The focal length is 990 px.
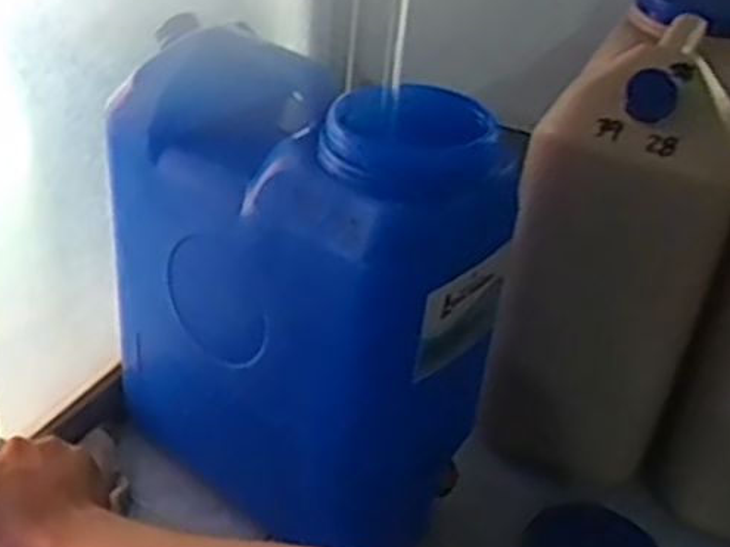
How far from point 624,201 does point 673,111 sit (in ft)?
0.260

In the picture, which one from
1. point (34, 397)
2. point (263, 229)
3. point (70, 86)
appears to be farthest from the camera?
point (34, 397)

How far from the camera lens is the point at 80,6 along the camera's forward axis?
0.760 metres

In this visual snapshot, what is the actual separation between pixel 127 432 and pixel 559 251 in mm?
447

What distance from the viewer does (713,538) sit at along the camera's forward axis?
87.6cm

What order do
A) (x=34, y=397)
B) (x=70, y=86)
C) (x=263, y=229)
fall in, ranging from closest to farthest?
(x=263, y=229)
(x=70, y=86)
(x=34, y=397)

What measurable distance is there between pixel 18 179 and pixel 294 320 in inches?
10.40

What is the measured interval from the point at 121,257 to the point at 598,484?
0.482m

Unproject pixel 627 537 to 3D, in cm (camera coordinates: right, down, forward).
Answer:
(22.5, 22.7, 87.7)

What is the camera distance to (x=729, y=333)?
33.38 inches

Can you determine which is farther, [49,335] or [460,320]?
[49,335]

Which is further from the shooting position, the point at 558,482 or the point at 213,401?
the point at 558,482

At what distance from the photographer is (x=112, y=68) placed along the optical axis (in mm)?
804

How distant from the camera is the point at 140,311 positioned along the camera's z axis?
2.783ft

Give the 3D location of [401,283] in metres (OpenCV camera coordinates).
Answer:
(0.025, 0.007, 0.674)

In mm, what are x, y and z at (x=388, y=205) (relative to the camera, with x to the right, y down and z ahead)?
(15, -44, 647)

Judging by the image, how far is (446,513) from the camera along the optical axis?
2.950 feet

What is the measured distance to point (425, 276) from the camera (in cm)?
66.8

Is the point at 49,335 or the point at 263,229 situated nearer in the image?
the point at 263,229

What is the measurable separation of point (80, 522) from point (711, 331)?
54.4 cm

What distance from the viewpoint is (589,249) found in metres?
0.848

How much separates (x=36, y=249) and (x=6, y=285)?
0.127 ft

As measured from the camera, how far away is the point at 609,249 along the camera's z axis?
0.842 m
